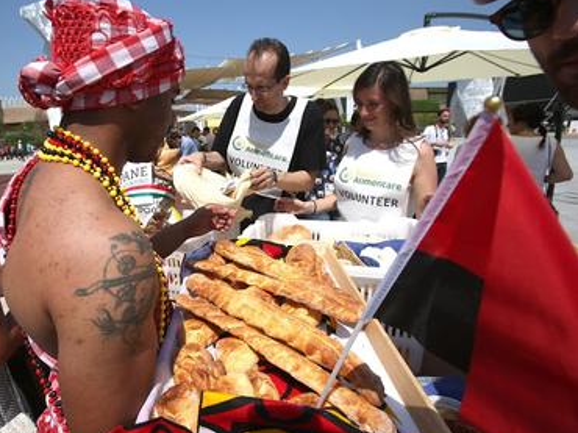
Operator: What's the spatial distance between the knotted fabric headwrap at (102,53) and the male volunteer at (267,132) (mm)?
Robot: 1399 mm
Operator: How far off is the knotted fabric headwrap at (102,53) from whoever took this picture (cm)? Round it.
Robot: 85 cm
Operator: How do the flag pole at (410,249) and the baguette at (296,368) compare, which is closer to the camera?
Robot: the flag pole
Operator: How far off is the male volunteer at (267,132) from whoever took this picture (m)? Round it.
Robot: 2.18 m
